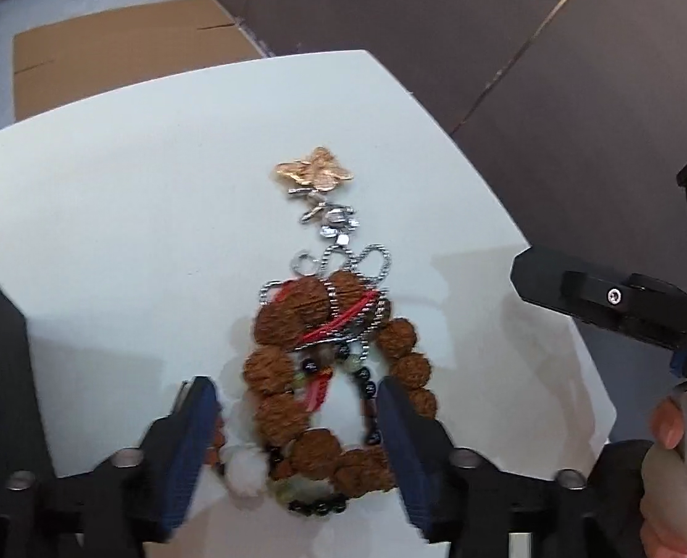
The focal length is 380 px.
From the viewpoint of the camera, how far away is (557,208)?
52.8 cm

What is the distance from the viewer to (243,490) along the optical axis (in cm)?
11.8

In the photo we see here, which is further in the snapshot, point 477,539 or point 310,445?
point 310,445

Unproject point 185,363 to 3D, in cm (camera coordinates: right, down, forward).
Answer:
(-6.0, 3.3, 13.4)

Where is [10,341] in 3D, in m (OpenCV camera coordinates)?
(-0.108, 0.020, 0.088)

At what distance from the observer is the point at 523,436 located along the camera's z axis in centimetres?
18.5

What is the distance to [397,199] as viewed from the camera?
215mm

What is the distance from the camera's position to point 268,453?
0.425ft

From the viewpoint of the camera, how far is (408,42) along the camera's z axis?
59.6 centimetres

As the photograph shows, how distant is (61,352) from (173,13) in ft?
3.914

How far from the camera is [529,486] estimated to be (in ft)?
0.230

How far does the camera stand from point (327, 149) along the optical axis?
0.208 meters

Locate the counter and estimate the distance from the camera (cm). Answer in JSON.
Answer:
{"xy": [117, 202], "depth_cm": 14.7}

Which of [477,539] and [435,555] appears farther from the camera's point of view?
[435,555]

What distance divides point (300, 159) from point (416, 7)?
56.9cm

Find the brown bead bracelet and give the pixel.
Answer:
(334, 387)

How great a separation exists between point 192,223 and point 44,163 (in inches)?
3.42

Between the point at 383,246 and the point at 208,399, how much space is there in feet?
0.404

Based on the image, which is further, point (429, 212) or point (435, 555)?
point (429, 212)
